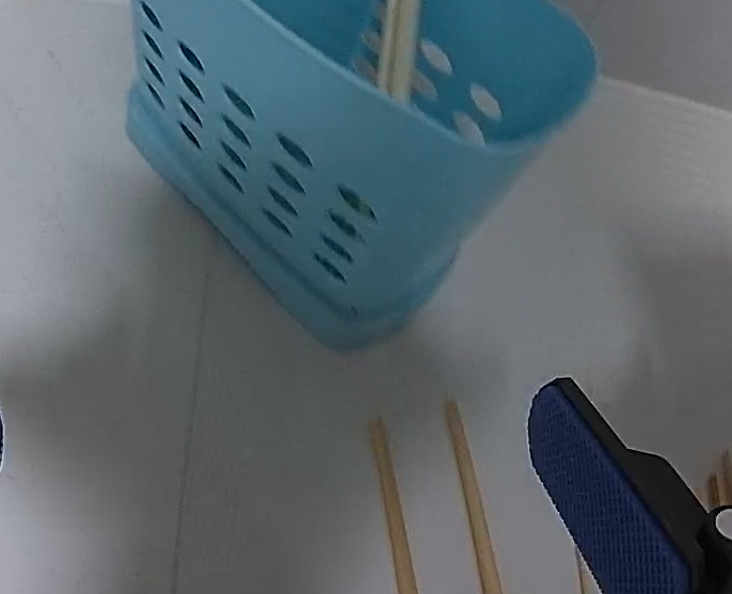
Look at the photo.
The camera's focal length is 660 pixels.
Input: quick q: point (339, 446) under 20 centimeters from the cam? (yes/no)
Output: No.
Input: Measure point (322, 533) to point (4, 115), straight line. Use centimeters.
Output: 23.4
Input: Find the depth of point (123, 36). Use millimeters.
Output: 305
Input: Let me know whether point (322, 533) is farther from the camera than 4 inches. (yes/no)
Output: Yes.
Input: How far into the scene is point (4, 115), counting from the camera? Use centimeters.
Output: 26.7
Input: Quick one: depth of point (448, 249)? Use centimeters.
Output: 21.4
